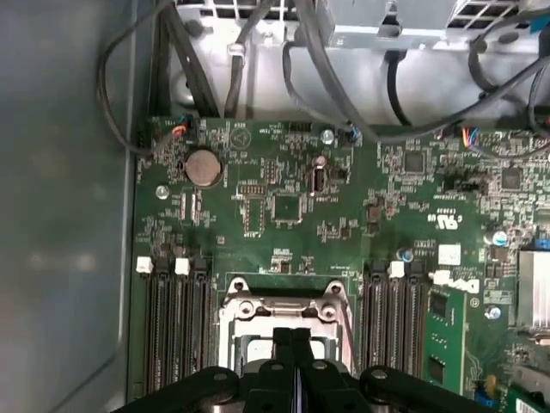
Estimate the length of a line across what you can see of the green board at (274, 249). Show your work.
Real size ≈ 22.5 cm
Opposite edges: (133, 237), (516, 270)
Size in the image = sqrt((516 - 133)^2 + (270 - 237)^2) = 384 px
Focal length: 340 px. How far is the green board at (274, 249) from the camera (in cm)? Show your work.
Depth = focal length * real size / size in the image = 340 * 22.5 / 384 = 19.9 cm
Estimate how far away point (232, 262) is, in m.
0.197
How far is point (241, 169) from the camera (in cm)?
19.8
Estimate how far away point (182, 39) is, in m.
0.204
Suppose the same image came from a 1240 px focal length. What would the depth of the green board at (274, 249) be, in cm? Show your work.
Depth = focal length * real size / size in the image = 1240 * 22.5 / 384 = 72.7 cm
